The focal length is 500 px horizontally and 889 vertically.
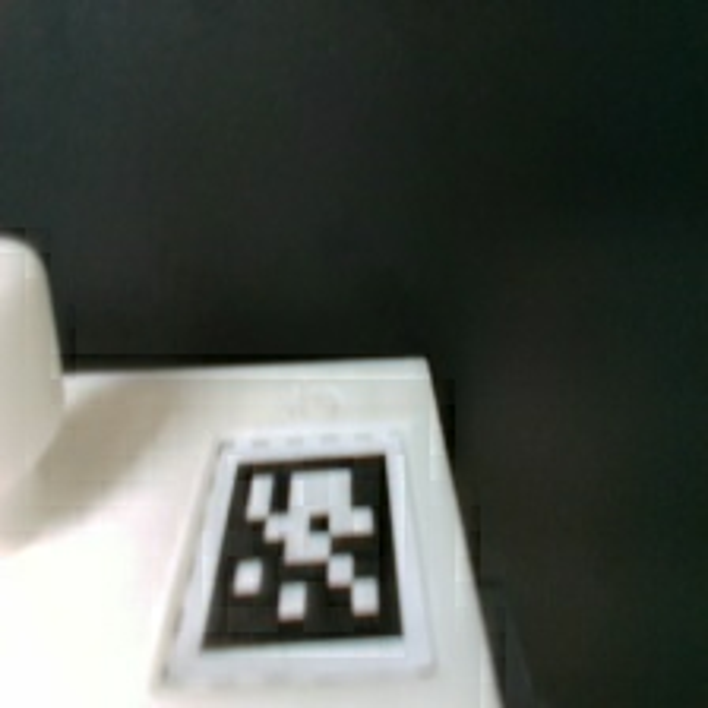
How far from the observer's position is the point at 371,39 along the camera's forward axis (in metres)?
0.080

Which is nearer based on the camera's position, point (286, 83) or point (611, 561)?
point (286, 83)

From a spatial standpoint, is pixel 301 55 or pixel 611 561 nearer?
pixel 301 55

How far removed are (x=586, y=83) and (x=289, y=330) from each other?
0.055m

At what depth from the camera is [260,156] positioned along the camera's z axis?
8.4 cm

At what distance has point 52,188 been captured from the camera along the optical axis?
0.084m

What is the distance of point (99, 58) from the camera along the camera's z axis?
0.080m

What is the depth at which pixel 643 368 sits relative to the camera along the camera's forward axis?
0.093 meters

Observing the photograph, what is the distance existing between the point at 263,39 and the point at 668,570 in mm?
98

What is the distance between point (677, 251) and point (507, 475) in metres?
0.037

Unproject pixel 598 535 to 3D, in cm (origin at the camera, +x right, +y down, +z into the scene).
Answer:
(4.8, 2.1, 10.0)

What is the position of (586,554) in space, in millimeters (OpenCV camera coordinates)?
(46, 23, 101)

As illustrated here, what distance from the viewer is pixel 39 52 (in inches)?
3.14

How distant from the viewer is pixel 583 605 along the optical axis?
104mm

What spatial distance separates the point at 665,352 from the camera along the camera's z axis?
3.63 inches

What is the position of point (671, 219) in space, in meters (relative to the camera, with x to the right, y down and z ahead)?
(0.054, -0.013, 0.087)

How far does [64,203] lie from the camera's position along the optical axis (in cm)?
8.5

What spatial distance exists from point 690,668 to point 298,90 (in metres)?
0.106

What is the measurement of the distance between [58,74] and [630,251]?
0.320ft
